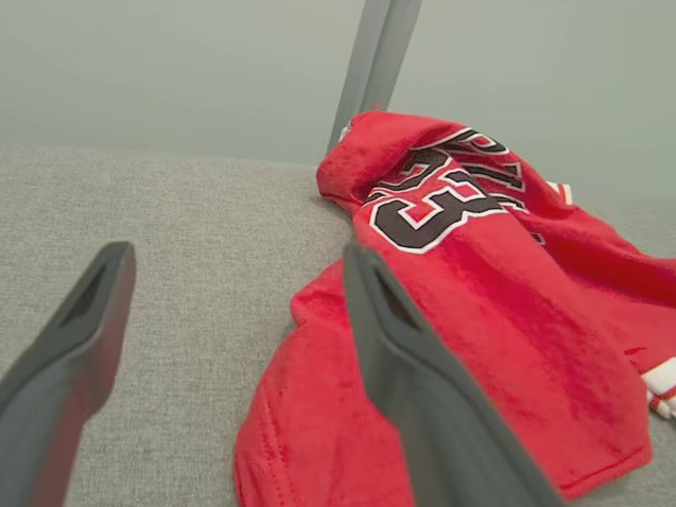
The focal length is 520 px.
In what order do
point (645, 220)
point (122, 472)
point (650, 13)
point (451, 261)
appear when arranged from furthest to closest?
point (650, 13), point (645, 220), point (451, 261), point (122, 472)

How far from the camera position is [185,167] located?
382 millimetres

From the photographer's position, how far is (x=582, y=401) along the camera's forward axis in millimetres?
242

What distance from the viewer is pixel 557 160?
867 millimetres

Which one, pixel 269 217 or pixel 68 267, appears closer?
pixel 68 267

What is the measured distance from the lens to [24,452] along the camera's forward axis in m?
0.058

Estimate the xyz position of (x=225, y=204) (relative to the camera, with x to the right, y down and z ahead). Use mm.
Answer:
(-73, -33, 336)

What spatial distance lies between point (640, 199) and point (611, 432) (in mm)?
373

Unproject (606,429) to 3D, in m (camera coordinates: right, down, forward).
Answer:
(0.104, 0.069, 0.233)

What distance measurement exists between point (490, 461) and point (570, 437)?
0.183 metres

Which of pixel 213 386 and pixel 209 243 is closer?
pixel 213 386

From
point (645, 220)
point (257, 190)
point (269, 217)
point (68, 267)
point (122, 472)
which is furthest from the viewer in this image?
point (645, 220)

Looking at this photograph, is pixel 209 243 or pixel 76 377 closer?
pixel 76 377

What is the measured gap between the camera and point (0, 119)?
591mm

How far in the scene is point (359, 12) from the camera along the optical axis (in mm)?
651

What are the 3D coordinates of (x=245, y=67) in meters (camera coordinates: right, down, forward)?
(-0.116, -0.241, 0.649)

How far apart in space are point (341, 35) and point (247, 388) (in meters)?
0.557

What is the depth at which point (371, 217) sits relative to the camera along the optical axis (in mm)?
310

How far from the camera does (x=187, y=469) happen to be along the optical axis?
18.4 centimetres

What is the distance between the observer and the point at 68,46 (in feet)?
1.867

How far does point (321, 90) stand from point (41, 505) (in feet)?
2.242

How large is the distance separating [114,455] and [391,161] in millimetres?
240
